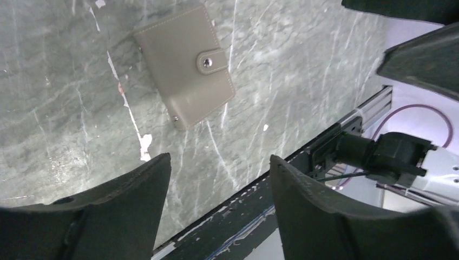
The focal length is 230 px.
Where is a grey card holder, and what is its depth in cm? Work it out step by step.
Pixel: (182, 51)
Endpoints: (167, 16), (209, 113)
Size in the image = sqrt((209 - 167)^2 + (113 - 16)^2) = 106 px
True size: about 10.4 cm
Depth = focal length * true size / size in the image = 230 * 10.4 / 106 = 22.6 cm
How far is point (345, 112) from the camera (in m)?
0.494
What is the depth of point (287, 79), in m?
0.353
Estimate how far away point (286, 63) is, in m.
0.344
